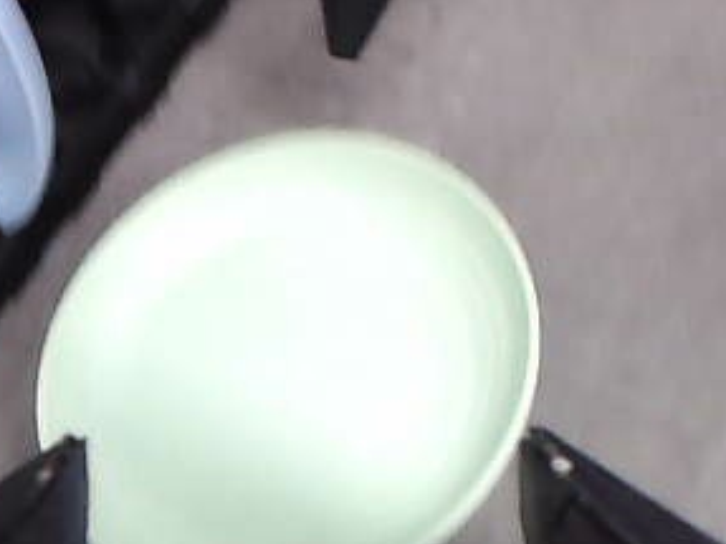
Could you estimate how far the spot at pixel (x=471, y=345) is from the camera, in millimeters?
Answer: about 438 millimeters
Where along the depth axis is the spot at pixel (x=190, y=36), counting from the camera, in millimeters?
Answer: about 562 millimeters
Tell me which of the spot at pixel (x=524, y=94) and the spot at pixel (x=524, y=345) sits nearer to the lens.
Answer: the spot at pixel (x=524, y=345)
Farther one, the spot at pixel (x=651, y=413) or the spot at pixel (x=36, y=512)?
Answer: the spot at pixel (x=651, y=413)
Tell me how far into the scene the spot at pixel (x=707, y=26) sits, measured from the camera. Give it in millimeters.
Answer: about 490 millimeters
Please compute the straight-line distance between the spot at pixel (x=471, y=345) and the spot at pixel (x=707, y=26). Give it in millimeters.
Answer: about 175 millimeters
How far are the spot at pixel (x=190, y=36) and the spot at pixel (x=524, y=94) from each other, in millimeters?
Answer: about 172 millimeters
